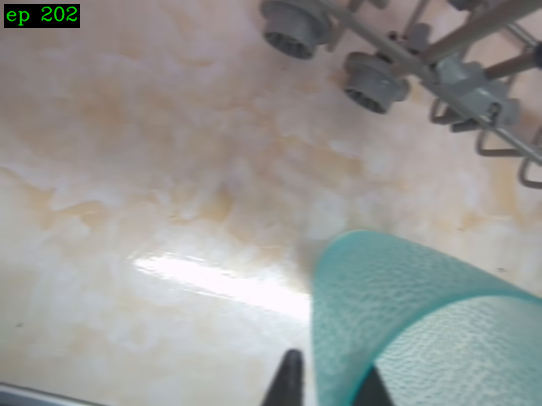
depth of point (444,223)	191 mm.
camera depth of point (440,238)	192 mm.
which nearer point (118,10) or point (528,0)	Point (528,0).
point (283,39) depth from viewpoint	162 mm.
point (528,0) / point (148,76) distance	165 mm.
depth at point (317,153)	183 mm.
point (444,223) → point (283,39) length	138 mm.
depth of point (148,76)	175 mm.
